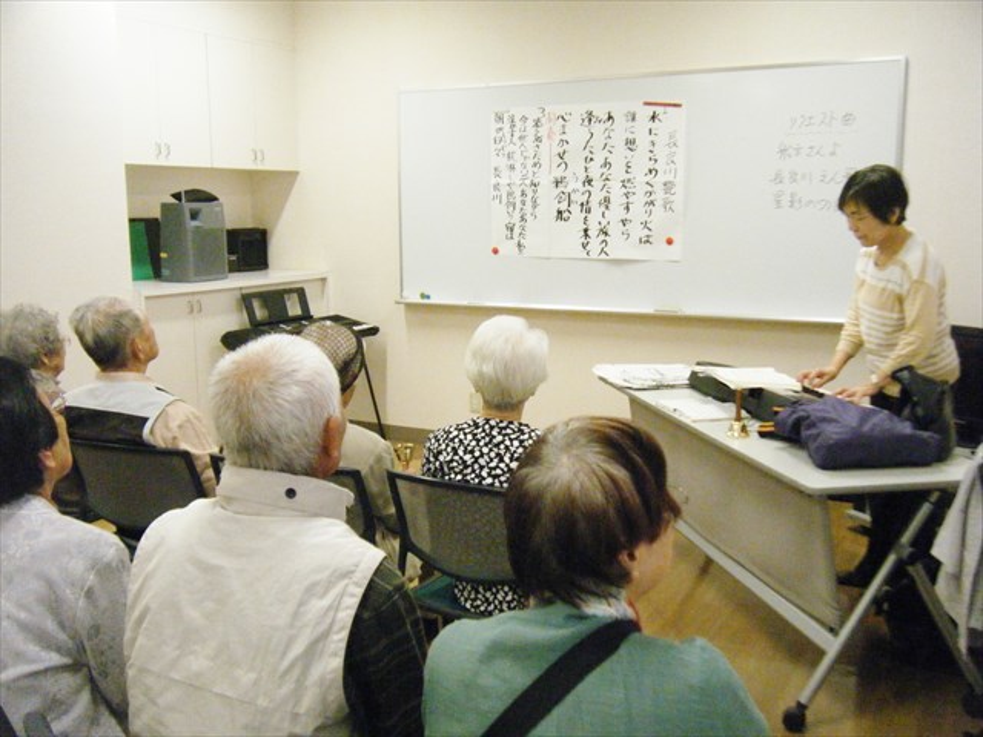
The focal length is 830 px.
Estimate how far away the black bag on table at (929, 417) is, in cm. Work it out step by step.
Edge pixels: (898, 369), (946, 459)
True size ≈ 28.0 cm
Size in the image = √((946 - 898)² + (459 - 369)²) = 102 px
Depth = focal length × true size / size in the image = 830 × 28.0 / 102 = 227.8 cm
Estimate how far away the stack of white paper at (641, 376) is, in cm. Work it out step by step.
Edge pixels: (592, 372), (691, 372)
True size ≈ 38.2 cm
Size in the image = 691 - 592 = 99 px
Depth = focal length × true size / size in the image = 830 × 38.2 / 99 = 320.3 cm
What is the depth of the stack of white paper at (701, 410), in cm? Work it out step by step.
Edge pixels: (660, 407), (733, 407)
True size ≈ 24.7 cm
Size in the image = 733 - 660 = 73 px
Depth = focal length × true size / size in the image = 830 × 24.7 / 73 = 280.8 cm
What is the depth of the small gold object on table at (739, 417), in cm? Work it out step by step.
Edge pixels: (738, 388), (738, 439)
True size ≈ 15.4 cm
Size in the image = 439 - 388 = 51 px
Depth = focal length × true size / size in the image = 830 × 15.4 / 51 = 250.6 cm
